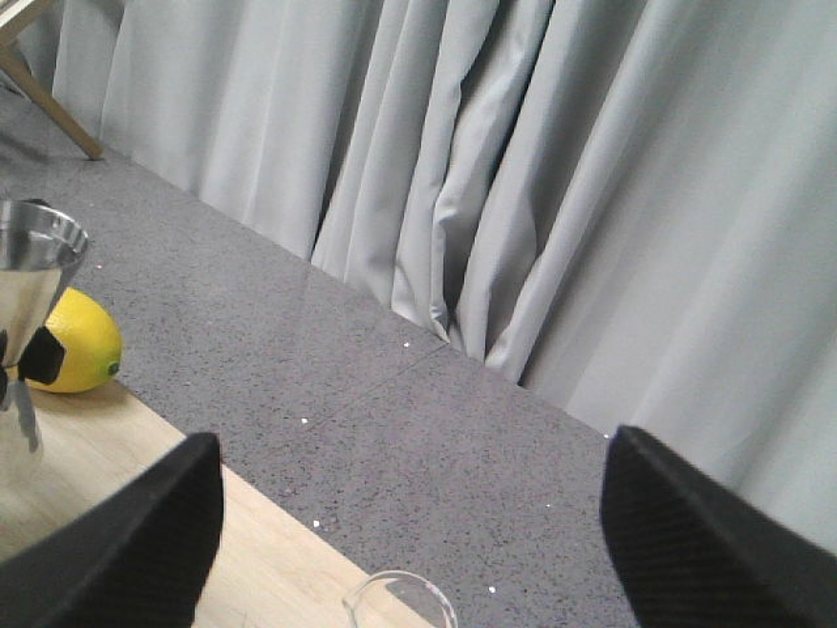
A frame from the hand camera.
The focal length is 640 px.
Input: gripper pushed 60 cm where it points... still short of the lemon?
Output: No.
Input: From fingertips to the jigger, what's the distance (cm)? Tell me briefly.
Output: 20.3 cm away.
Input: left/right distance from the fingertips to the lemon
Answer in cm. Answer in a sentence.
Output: It's 20.5 cm left.
